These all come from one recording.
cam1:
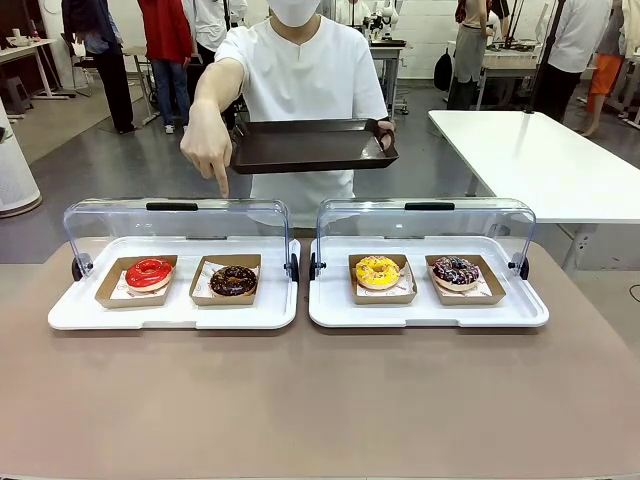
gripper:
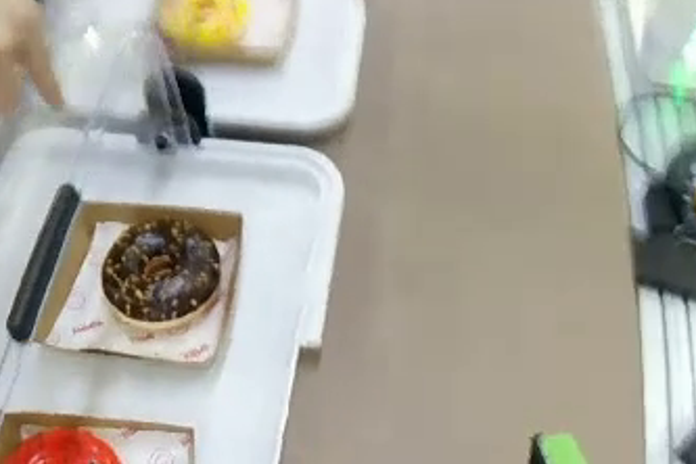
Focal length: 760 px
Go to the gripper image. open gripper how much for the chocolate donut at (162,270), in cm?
9.0 cm
